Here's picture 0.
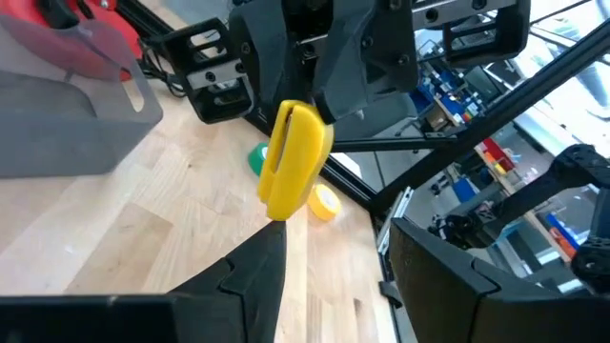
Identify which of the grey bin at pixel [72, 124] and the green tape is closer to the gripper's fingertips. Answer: grey bin
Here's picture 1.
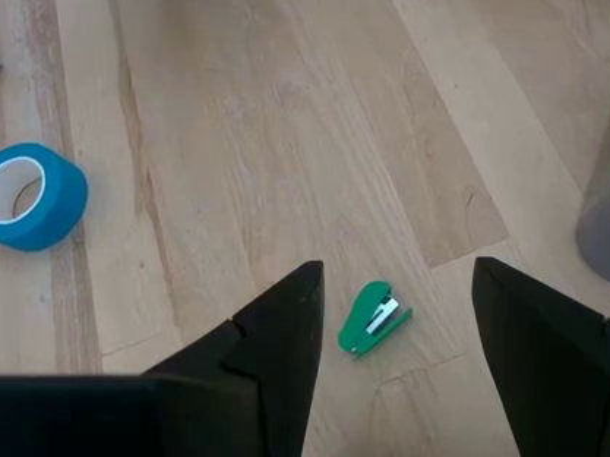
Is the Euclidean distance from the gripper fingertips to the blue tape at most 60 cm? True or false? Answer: True
